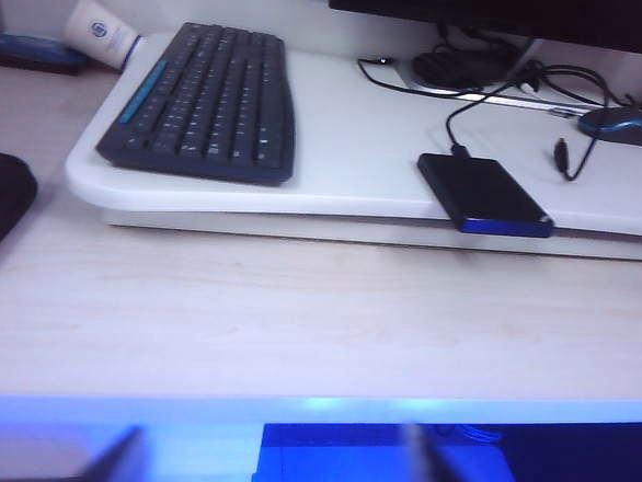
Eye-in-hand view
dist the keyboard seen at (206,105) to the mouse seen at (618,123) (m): 0.525
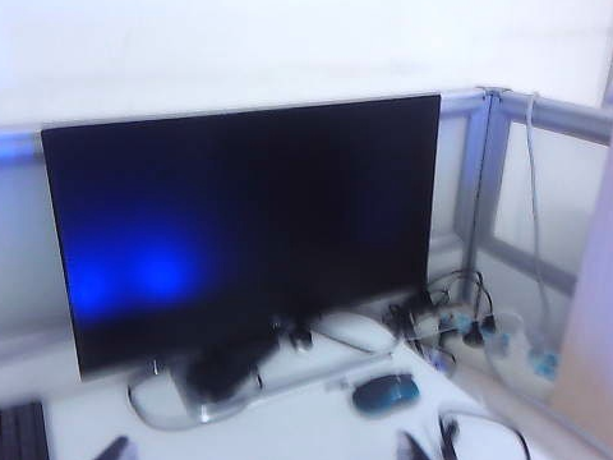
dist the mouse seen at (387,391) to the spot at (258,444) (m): 0.187
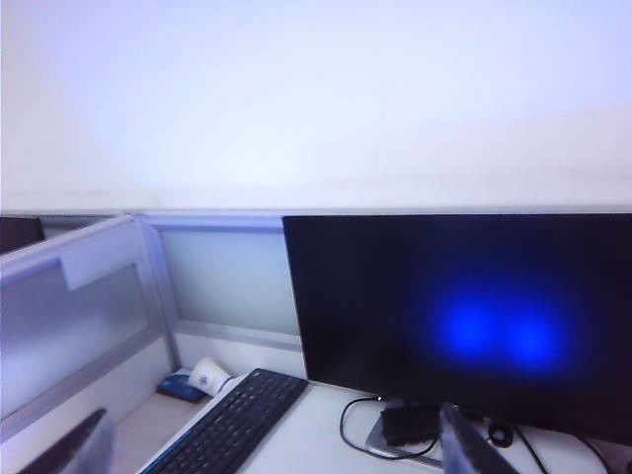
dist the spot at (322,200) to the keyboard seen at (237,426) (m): 0.467
